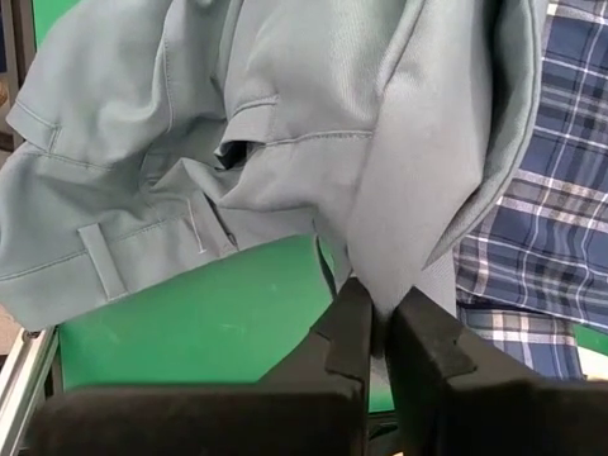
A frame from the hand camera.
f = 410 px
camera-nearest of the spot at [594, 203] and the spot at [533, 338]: The spot at [594, 203].
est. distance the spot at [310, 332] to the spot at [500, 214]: 0.21 metres.
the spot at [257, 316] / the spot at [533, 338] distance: 0.20 metres.
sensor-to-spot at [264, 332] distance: 0.33 metres.
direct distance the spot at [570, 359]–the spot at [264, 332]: 0.23 metres.
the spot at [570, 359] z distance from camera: 0.28 metres.
